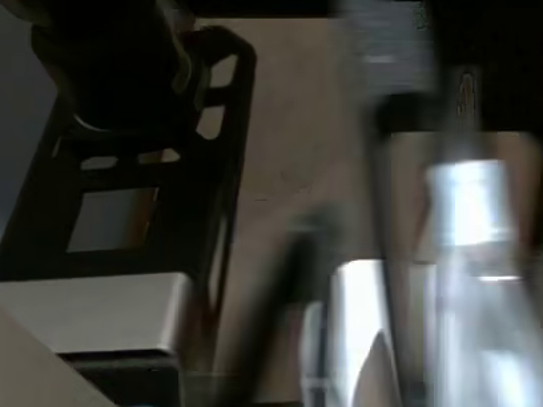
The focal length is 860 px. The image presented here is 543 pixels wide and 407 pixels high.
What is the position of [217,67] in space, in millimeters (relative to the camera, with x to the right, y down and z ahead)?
(-35, -96, 631)

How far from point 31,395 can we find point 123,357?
13.2 centimetres

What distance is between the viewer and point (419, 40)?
0.410 ft

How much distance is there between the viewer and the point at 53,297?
530 millimetres

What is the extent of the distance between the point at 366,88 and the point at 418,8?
14 mm

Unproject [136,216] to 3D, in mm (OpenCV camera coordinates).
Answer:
(-83, 9, 564)

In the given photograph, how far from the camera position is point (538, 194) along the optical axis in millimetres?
126

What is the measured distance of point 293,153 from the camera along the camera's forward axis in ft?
1.937

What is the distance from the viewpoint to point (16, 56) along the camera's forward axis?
1.040 metres

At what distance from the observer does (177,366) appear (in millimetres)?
477

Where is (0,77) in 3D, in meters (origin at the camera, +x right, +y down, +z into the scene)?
(-0.308, -0.144, 1.054)

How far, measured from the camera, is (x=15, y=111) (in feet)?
3.563

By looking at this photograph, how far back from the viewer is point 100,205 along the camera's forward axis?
0.584m

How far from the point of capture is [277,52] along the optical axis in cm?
68.1
